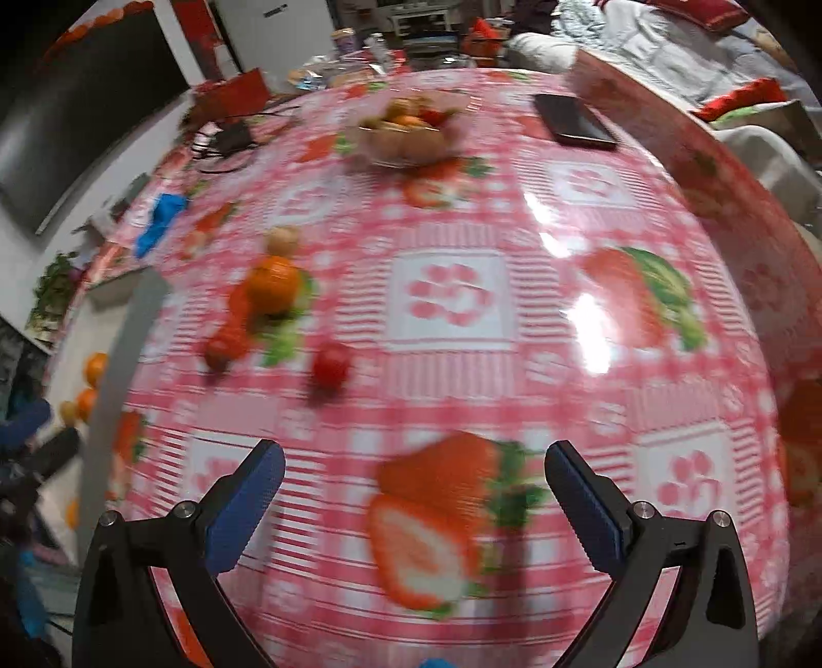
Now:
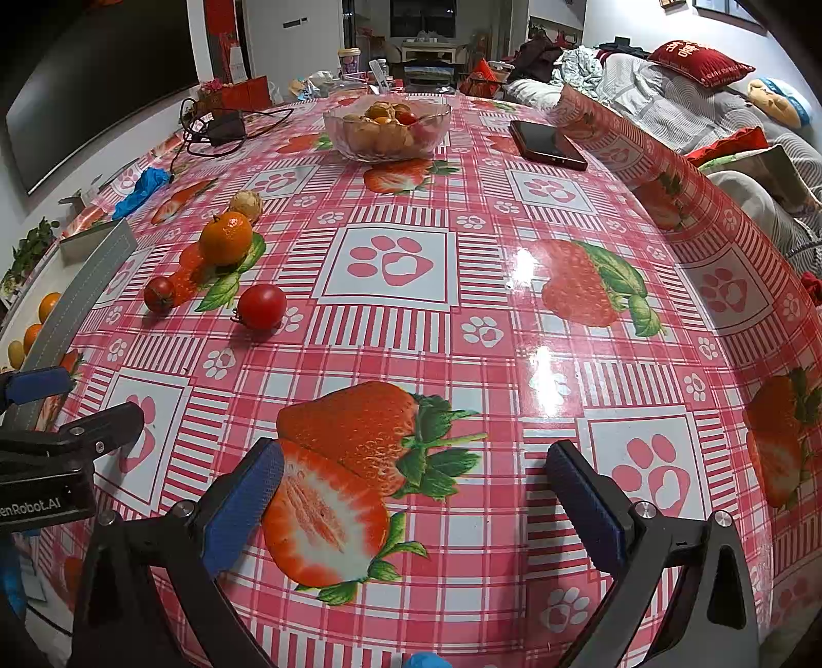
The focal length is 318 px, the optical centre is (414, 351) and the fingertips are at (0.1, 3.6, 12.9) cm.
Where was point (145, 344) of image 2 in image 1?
[213, 403]
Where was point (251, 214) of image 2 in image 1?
[291, 250]
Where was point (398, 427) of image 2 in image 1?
[483, 472]
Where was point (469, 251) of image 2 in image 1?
[523, 274]
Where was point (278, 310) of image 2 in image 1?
[352, 370]
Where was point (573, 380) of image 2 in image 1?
[626, 408]
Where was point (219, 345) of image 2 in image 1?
[294, 403]
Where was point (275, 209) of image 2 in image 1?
[313, 238]
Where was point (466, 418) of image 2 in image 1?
[538, 456]
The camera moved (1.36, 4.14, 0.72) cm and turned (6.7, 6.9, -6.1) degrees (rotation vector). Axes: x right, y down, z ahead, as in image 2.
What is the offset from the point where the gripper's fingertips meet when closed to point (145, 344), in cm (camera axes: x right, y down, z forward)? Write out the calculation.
Same point in image 1: (213, 403)
Lens distortion: too large to triangulate
Depth by eye ≈ 14.1 cm
Right of the camera ≈ -16.3 cm
Down from the camera ≈ -0.4 cm
From the fingertips = (right, down, depth) − fingertips = (-16.3, -0.4, 14.1) − (0.1, 3.6, 12.9) = (-16.4, -4.0, 1.2) cm
Would closing now pinch that exact spot? no
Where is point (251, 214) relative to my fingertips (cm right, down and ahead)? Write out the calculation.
Same point in image 1: (291, 250)
Lens distortion: too large to triangulate
Depth by eye ≈ 19.2 cm
Right of the camera ≈ -11.8 cm
Down from the camera ≈ -9.9 cm
From the fingertips = (right, down, depth) − fingertips = (-11.8, -9.9, 19.2) − (0.1, 3.6, 12.9) = (-11.9, -13.5, 6.3) cm
Would closing now pinch that exact spot? no
